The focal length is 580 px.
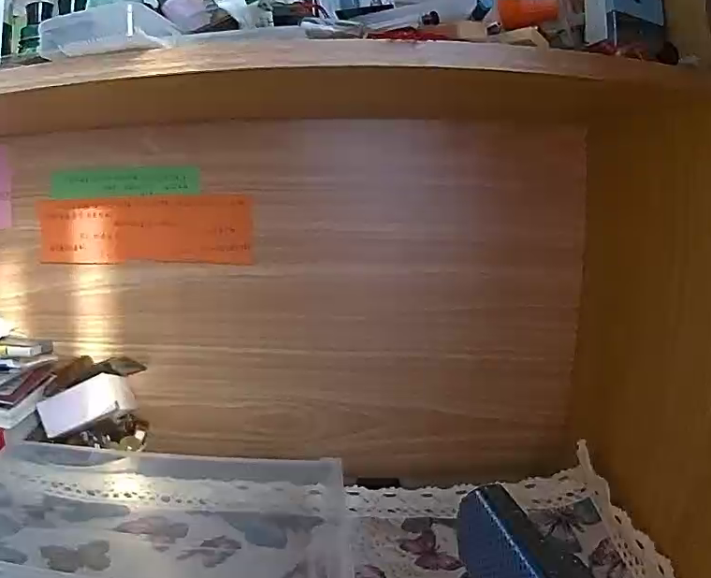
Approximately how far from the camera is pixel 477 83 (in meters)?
0.332

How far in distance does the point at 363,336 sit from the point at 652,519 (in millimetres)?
300

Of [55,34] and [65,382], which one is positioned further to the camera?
[65,382]

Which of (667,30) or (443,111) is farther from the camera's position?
(443,111)

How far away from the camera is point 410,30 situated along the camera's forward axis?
0.961ft

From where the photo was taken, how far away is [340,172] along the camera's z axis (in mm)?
504

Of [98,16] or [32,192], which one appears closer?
[98,16]

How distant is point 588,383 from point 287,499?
292 mm

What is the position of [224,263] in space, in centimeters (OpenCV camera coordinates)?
(-11.8, -2.4, 51.1)

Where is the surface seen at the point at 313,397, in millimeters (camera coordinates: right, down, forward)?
(-38, 102, 535)

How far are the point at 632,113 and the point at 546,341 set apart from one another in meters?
0.233

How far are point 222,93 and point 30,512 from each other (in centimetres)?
36.3

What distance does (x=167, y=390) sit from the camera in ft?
1.720

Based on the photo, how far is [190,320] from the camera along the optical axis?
20.32 inches

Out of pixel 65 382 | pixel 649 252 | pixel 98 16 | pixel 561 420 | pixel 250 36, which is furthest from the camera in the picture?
pixel 561 420

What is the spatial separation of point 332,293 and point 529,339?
0.194 meters

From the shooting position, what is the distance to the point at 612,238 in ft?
1.531

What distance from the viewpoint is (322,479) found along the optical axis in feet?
1.317

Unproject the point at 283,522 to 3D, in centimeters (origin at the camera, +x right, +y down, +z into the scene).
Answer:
(-5.3, 18.8, 44.0)

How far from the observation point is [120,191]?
1.612ft

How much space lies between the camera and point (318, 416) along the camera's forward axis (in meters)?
0.538

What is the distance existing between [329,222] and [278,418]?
0.190 metres

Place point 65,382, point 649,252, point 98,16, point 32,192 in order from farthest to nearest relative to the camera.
1. point 32,192
2. point 65,382
3. point 649,252
4. point 98,16
